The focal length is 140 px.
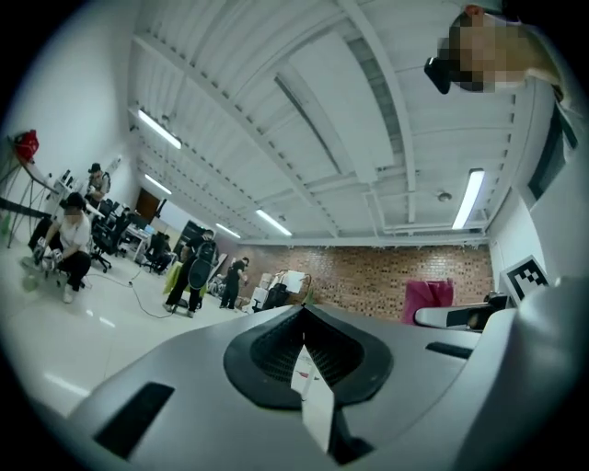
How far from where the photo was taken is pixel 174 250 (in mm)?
5443

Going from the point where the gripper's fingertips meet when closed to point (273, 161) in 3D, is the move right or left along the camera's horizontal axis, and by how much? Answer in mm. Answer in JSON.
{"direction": "left", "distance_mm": 415}

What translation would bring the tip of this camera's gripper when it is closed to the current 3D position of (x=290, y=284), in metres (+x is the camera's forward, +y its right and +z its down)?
(3.030, -0.230, 1.121)

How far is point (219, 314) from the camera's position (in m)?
2.60

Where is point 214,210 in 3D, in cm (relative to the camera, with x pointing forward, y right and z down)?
(490.1, -332.6, -96.6)

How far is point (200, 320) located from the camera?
1.83m

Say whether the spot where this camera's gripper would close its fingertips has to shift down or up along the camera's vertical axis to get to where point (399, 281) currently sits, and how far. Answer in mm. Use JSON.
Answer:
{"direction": "down", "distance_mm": 821}

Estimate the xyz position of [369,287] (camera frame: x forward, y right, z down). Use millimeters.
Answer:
(2505, 1388, 1054)

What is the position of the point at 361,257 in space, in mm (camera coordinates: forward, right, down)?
(2939, 1372, 501)

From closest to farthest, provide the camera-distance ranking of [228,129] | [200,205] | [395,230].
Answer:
[228,129], [395,230], [200,205]

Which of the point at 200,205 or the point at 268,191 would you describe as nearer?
the point at 268,191

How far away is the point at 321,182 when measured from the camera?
7.750 ft

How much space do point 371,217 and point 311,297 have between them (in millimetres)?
1992

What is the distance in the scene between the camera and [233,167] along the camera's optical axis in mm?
2615

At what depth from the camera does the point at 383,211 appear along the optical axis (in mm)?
2424

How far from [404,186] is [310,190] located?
1651 millimetres

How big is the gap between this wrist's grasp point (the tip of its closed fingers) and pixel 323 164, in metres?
2.25

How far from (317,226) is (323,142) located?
2548mm

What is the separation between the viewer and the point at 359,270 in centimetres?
280.2

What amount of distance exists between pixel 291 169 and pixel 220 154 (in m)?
1.51

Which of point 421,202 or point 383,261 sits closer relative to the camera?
point 421,202

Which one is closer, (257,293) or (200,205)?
(257,293)

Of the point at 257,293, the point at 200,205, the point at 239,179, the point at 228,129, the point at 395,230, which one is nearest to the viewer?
the point at 228,129

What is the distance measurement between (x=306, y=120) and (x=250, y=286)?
190.89 inches

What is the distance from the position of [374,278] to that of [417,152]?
2.30 m

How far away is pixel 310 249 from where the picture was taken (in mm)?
3914

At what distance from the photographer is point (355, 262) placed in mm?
2952
